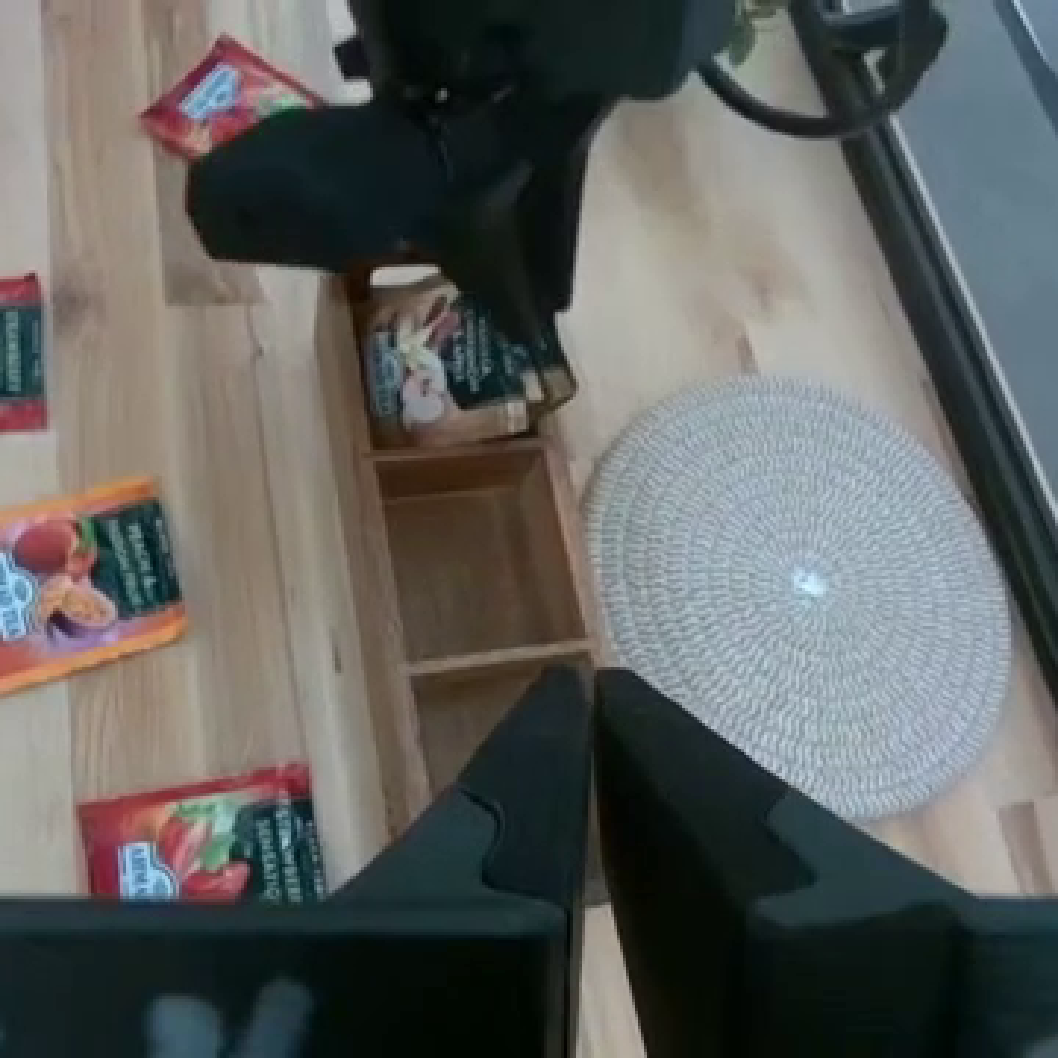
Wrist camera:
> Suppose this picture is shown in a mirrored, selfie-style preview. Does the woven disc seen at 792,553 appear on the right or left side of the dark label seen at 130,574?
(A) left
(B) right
(A) left
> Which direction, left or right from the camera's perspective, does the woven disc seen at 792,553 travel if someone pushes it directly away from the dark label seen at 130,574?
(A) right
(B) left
(A) right
